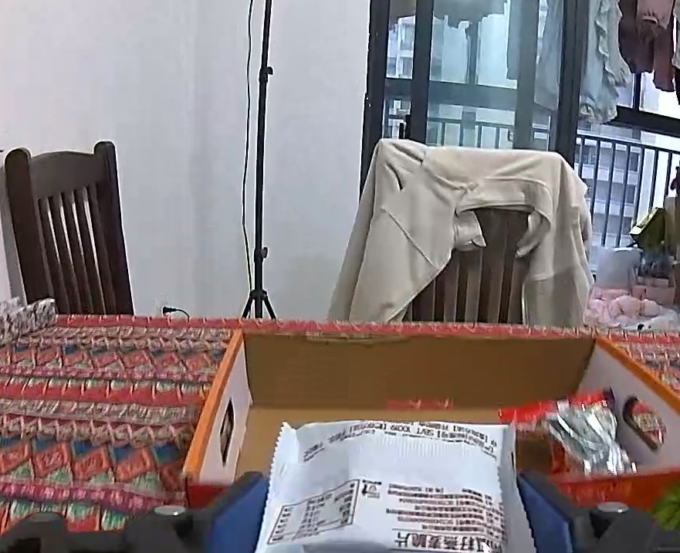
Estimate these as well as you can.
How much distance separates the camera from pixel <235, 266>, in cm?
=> 199 centimetres.
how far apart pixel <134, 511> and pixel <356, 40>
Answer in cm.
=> 185 centimetres.
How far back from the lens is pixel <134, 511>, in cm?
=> 34 centimetres.
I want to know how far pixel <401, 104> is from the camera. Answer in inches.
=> 81 inches.
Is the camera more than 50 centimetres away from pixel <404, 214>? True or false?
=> True.
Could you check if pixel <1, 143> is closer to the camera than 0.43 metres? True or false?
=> False.
